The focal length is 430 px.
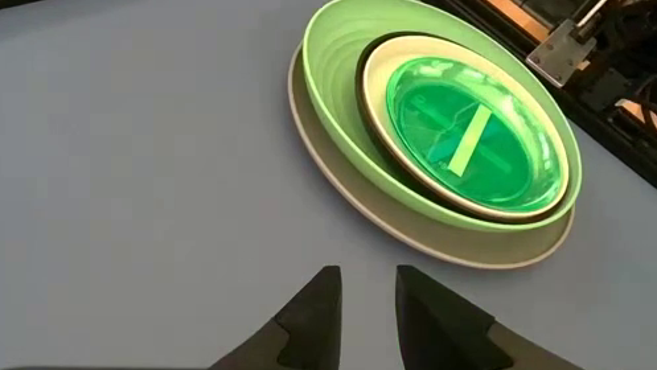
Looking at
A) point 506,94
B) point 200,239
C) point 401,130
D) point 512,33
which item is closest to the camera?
point 200,239

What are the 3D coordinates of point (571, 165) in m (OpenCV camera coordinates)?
(0.206, -0.016, 0.363)

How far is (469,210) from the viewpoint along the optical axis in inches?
11.33

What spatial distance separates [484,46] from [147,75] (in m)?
0.307

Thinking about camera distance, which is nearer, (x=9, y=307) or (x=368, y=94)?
(x=9, y=307)

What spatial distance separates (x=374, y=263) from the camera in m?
0.280

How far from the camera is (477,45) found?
0.422 metres

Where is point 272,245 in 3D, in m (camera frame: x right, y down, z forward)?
(-0.034, 0.037, 0.262)

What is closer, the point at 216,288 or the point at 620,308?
the point at 216,288

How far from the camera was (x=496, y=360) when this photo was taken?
60mm

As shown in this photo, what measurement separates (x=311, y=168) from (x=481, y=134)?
158mm

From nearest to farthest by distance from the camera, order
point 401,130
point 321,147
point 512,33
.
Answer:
point 321,147 < point 401,130 < point 512,33

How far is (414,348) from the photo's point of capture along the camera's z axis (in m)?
0.086

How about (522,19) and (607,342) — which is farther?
(522,19)

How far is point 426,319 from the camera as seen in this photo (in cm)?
7.9

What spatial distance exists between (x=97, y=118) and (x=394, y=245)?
0.690ft

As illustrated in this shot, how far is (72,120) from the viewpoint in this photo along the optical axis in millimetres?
263

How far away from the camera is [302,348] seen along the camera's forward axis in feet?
0.205

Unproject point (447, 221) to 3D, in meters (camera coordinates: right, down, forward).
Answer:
(0.080, 0.025, 0.287)

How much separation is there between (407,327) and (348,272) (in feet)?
0.593

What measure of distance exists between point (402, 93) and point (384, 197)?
0.346 feet

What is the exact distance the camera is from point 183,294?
0.741 ft

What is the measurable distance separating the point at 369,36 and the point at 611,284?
293 mm
